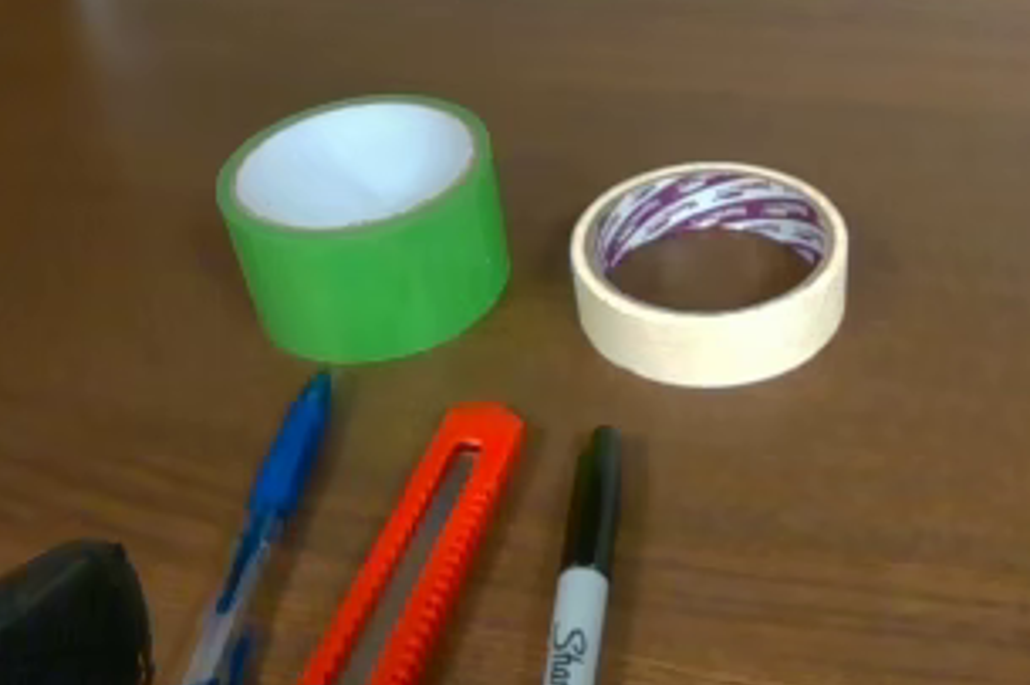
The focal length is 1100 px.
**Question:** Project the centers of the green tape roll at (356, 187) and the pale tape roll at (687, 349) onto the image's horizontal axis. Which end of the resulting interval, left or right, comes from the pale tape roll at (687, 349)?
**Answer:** right

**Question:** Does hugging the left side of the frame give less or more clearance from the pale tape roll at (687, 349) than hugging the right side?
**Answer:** more

